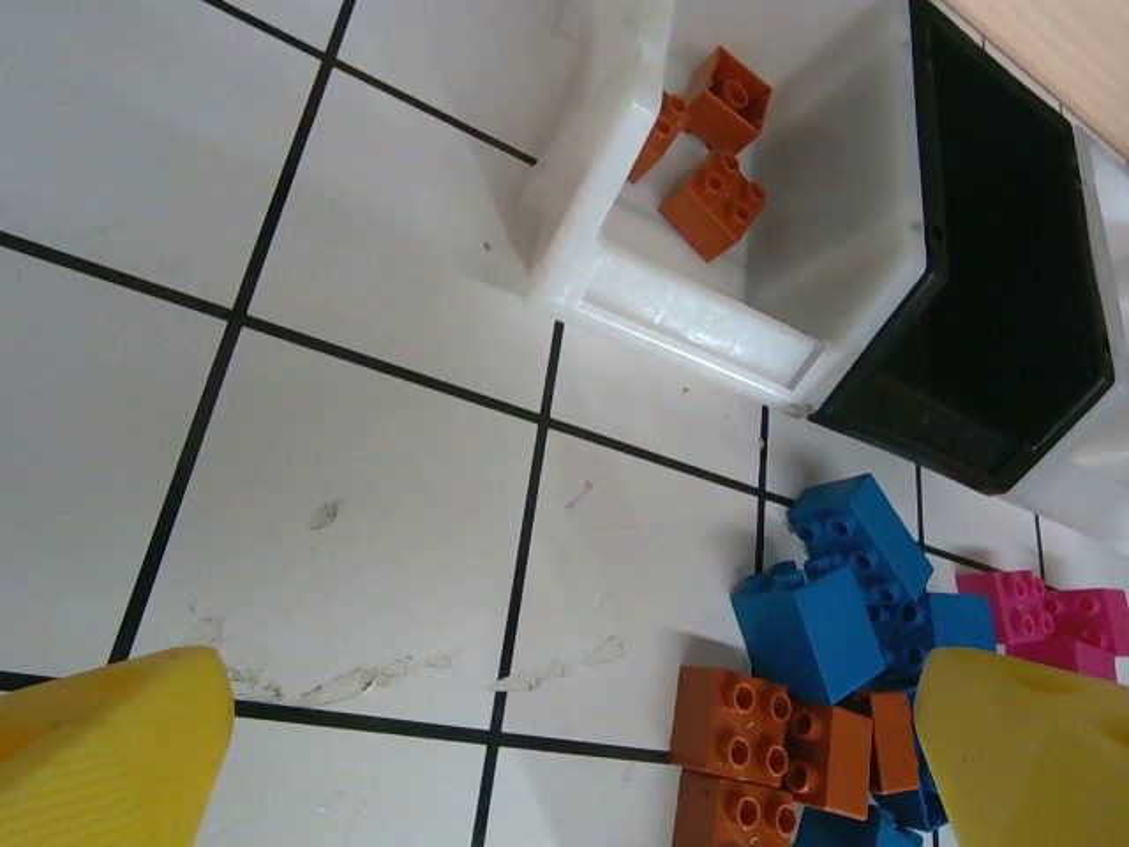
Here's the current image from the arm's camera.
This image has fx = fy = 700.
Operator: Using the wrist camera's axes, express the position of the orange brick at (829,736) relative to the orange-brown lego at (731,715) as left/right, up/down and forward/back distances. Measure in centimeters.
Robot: right: 3.3cm, down: 0.8cm and forward: 0.2cm
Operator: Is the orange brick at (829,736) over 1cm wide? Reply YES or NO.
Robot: YES
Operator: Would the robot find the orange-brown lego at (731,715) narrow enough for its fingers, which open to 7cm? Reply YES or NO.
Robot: YES
